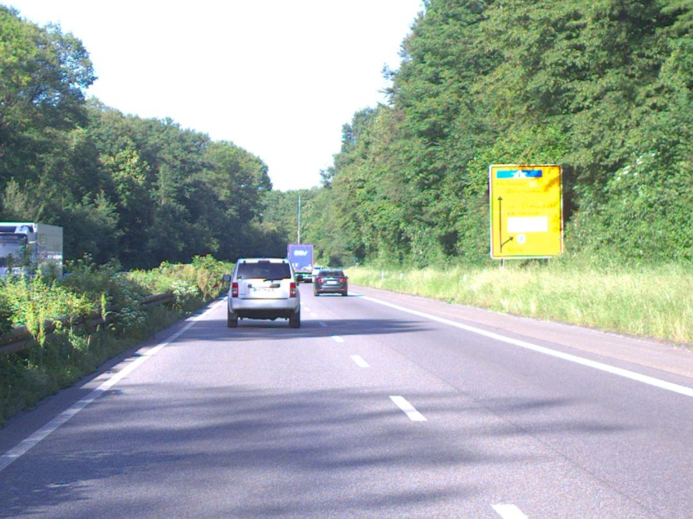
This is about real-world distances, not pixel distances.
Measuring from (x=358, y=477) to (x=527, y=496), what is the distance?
1682 millimetres

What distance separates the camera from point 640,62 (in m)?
80.1

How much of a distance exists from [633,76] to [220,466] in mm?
63264

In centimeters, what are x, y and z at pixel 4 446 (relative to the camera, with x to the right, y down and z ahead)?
(-286, 155, 1850)

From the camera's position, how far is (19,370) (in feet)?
82.3

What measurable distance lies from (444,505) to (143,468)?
322cm

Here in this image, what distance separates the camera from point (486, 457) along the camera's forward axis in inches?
705

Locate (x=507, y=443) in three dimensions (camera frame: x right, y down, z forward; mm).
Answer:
(1387, 1580, 19124)

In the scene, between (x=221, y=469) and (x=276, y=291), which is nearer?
(x=221, y=469)

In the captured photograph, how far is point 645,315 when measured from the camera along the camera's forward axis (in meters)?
51.5

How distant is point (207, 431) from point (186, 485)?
16.0 ft

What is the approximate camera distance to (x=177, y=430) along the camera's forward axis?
20370mm

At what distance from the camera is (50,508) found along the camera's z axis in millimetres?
13853

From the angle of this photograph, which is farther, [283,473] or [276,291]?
[276,291]

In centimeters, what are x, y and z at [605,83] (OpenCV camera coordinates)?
(934, -630, 8012)

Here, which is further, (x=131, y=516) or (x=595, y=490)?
(x=595, y=490)

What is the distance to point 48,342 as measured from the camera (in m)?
28.0

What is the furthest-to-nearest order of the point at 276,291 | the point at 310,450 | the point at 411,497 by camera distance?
the point at 276,291, the point at 310,450, the point at 411,497

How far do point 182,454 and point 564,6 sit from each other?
2511 inches

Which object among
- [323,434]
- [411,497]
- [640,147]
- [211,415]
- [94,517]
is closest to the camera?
[94,517]

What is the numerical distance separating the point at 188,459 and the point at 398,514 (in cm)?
407

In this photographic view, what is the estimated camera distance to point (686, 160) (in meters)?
69.3

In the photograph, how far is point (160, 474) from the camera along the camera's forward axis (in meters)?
16.2
